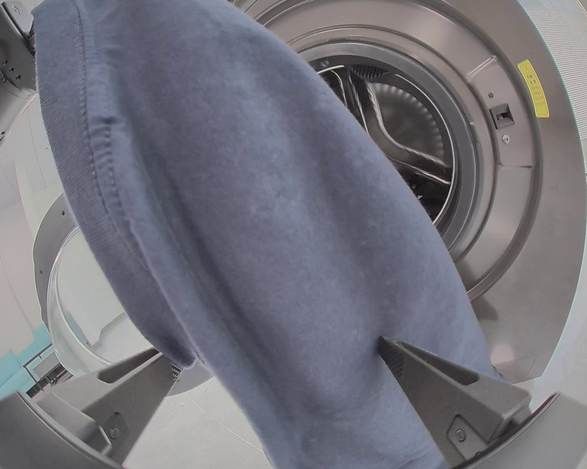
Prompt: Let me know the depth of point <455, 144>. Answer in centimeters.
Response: ~15.8 cm.

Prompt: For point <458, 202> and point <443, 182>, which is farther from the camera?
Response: Point <443, 182>.

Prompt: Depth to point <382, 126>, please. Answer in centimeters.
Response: ~38.9 cm.

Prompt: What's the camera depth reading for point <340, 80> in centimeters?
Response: ~39.8 cm.

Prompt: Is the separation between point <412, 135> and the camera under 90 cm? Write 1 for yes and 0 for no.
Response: 1

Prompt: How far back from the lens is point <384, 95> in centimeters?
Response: ~37.6 cm.

